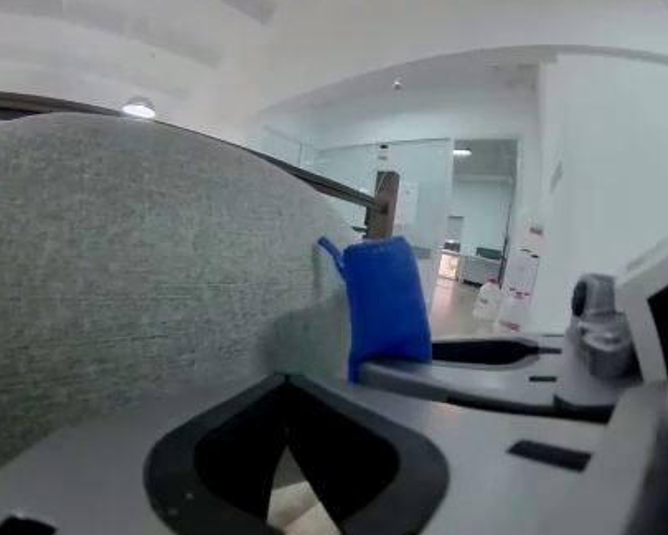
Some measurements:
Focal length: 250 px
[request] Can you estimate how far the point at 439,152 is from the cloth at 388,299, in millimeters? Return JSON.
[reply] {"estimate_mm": 3915}
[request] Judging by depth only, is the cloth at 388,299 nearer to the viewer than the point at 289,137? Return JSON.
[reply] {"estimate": true}
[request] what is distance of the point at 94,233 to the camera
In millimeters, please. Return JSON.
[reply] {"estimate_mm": 73}
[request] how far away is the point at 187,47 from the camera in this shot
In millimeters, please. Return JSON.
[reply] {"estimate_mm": 2601}
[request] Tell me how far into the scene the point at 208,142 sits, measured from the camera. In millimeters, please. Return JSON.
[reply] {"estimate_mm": 125}
